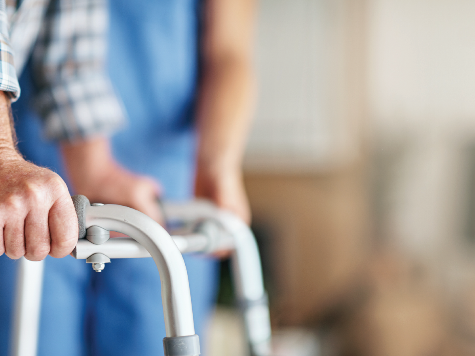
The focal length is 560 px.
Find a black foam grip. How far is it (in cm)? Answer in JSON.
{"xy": [76, 200], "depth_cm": 53.1}
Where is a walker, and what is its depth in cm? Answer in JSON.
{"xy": [99, 252], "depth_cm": 55.7}
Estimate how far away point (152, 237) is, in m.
0.550
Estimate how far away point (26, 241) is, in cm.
50.5
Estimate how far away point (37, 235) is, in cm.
49.9
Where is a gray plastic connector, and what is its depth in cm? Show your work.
Location: (182, 346)
Edges: (163, 346), (199, 344)
Span in pixels = √((199 - 163)² + (346 - 344)²) = 36 px
Real span ≈ 3.4 cm
Depth = focal length · real span / span in pixels = 560 · 3.4 / 36 = 52.9 cm
